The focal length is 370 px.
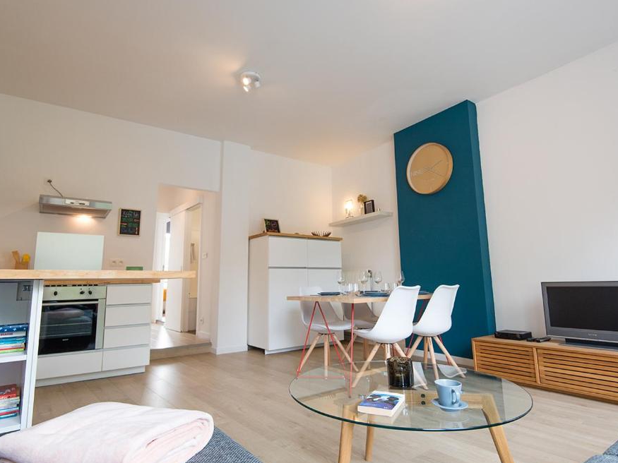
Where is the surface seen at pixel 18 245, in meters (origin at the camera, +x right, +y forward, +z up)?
(-2.92, 3.70, -0.15)

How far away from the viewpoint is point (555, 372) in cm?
285

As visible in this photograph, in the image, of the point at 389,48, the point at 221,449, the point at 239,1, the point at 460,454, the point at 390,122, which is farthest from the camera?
the point at 390,122

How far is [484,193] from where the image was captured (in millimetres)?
3979

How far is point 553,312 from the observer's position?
3.10 metres

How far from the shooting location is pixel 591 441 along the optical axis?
1.96 meters

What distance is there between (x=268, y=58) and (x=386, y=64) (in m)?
1.09

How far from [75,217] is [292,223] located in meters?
2.84

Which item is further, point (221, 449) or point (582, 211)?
point (582, 211)

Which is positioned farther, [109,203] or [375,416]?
[109,203]

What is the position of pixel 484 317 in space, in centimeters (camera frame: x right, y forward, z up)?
(176, 367, -87)

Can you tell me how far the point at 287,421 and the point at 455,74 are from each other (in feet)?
11.1

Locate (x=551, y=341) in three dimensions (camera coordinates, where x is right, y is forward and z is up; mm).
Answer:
(2060, 3106, -931)

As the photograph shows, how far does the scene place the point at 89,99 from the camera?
12.9 feet

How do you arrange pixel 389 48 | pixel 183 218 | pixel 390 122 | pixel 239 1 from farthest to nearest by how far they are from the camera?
1. pixel 183 218
2. pixel 390 122
3. pixel 389 48
4. pixel 239 1

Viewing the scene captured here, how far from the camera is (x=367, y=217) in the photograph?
16.5 feet

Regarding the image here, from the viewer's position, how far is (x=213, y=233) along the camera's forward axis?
510cm

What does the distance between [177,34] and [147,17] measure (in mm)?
246

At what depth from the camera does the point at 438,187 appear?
4179mm

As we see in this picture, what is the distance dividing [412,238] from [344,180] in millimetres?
1839

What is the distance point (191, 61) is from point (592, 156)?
3650mm

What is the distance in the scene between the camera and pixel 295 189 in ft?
19.1

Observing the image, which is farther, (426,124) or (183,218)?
(183,218)
